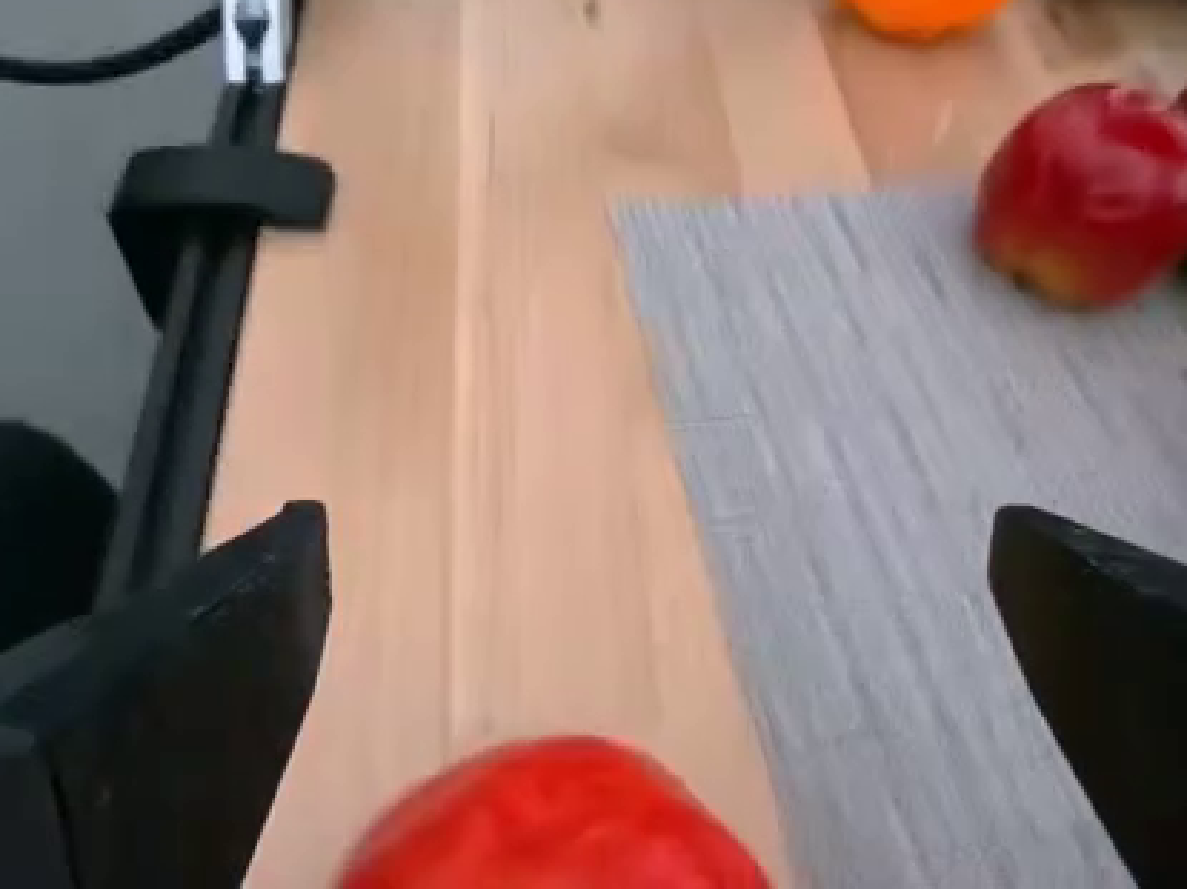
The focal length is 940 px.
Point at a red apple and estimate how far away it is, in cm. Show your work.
Pixel: (1099, 192)
Endpoints: (1040, 292), (1157, 98)
Apparent span = √((1157 − 1040)² + (292 − 98)²) = 227 px
Physical span ≈ 6.2 cm
Distance from the camera = focal length × physical span ÷ apparent span = 940 × 6.2 ÷ 227 = 25.7 cm
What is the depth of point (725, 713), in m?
0.203
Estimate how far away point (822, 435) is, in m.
0.249
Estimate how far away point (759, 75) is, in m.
0.345
